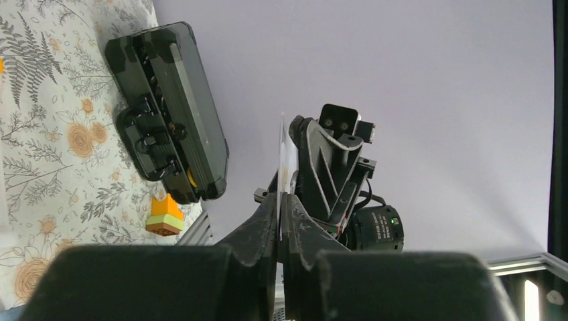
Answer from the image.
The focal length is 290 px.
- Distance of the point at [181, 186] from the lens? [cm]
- Around 57.5 cm.
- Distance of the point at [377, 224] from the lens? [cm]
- Around 30.0 cm.
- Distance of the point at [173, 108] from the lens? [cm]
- Around 49.9 cm.
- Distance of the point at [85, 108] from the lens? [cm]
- Around 39.0 cm.
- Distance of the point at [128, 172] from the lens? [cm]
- Around 46.5 cm.
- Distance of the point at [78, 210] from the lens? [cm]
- Around 34.7 cm.
